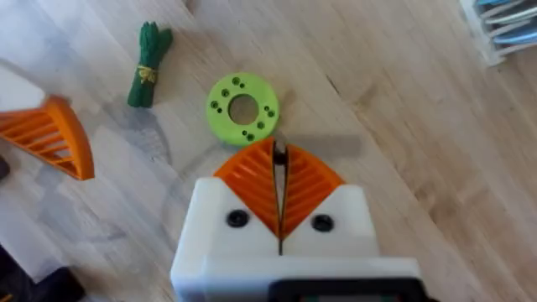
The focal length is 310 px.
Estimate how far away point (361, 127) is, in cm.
40.5
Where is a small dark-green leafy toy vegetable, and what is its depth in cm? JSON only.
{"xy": [148, 64], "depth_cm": 36.2}
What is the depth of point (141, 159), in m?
0.385
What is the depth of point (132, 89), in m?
0.356
